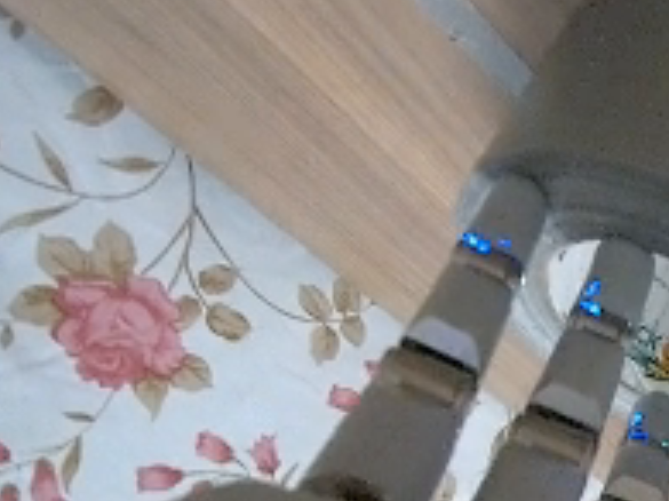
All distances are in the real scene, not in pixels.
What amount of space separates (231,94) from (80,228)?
0.13 m

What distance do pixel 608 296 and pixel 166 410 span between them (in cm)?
35.2

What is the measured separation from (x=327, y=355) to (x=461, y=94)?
0.26 m

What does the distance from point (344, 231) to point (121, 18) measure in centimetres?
11.6

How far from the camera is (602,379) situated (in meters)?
0.13

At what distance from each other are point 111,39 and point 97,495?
20.3 centimetres

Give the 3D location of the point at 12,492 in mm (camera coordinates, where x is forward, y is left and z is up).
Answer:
(446, 146, -113)

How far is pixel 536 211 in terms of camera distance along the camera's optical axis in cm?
16.6

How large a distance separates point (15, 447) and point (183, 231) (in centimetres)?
12.7

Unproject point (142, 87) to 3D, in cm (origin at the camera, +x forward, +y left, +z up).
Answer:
(43.8, 7.7, 6.5)

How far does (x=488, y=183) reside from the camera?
18.1 centimetres

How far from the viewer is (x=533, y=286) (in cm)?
20.4

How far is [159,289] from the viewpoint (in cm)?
47.7

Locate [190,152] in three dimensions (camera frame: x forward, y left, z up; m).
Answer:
(0.475, 0.065, 0.043)

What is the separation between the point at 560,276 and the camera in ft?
0.65

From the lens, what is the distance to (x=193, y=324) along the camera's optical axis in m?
0.48

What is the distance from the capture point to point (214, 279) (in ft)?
1.59

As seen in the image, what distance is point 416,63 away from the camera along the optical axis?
26.7 cm
